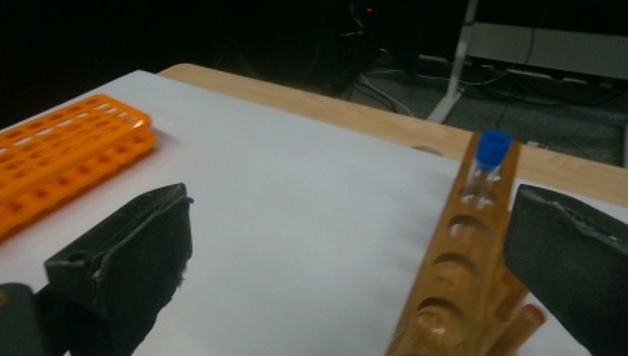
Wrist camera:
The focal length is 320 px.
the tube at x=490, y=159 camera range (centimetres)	17.9
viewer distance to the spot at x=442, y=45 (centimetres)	196.6
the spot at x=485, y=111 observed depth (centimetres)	159.2
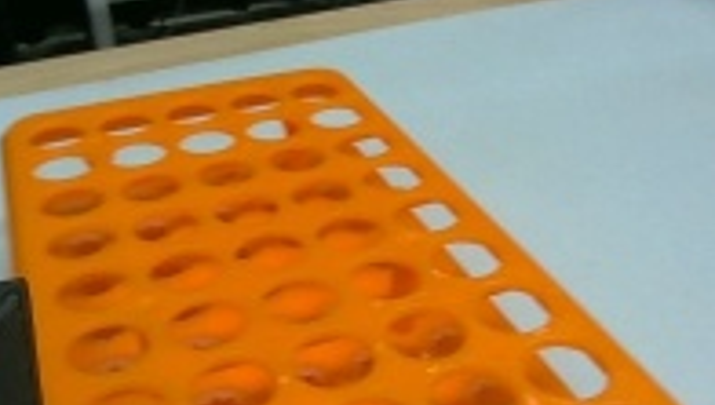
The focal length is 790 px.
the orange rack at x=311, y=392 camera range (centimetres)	16.4
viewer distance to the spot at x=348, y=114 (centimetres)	30.2
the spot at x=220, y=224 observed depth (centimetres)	21.9
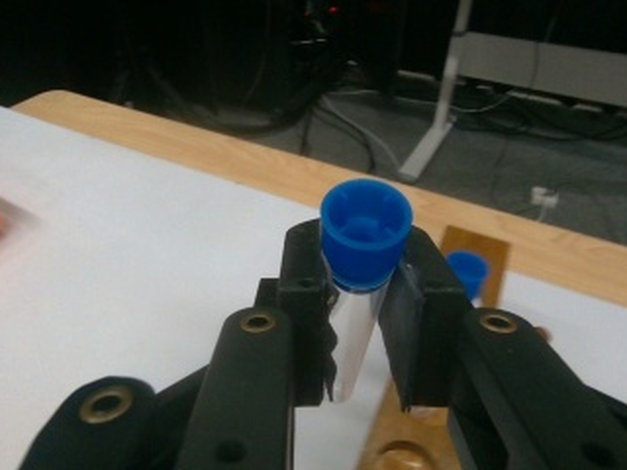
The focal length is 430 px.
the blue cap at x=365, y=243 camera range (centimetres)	7.8
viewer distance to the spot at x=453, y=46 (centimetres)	145.7
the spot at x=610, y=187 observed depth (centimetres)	146.6
